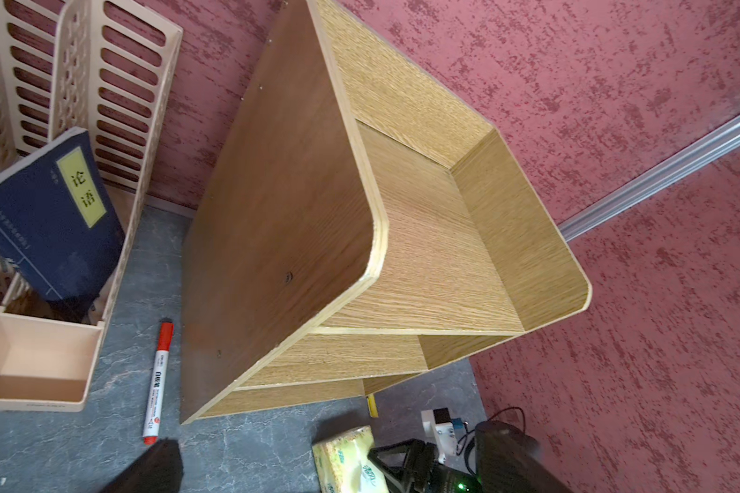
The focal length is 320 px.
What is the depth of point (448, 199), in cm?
43.3
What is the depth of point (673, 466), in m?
0.568
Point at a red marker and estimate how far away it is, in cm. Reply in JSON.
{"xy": [158, 378], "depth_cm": 41.1}
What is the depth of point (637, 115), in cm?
53.7
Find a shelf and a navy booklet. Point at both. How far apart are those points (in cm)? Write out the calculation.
Shelf: at (298, 213), depth ≈ 21.3 cm
Navy booklet: at (45, 223), depth ≈ 32.5 cm
Offset in the image plane ≈ 27.3 cm
Depth offset = 32.5 - 21.3 = 11.2 cm
Distance = √(offset in the image plane² + depth offset²) = √(27.3² + 11.2²) = 29.5 cm
